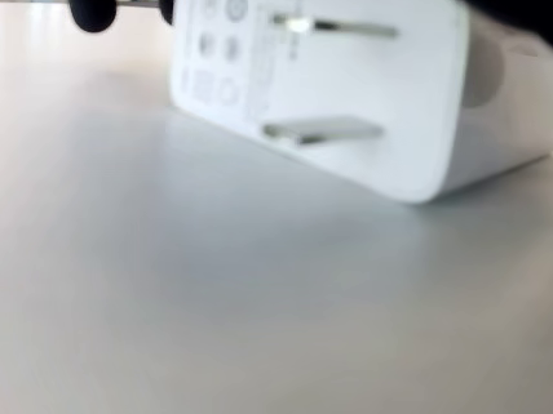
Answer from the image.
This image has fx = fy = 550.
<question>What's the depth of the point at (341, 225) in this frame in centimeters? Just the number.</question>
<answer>6.2</answer>
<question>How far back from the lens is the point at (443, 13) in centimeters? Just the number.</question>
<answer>5.7</answer>
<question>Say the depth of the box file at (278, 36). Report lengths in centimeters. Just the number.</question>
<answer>can't see any box file</answer>
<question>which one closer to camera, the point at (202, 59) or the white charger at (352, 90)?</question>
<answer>white charger at (352, 90)</answer>
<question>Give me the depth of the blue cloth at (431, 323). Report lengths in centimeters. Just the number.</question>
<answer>no blue cloth in this image</answer>
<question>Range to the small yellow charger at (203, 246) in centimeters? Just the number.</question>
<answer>can't see any small yellow charger</answer>
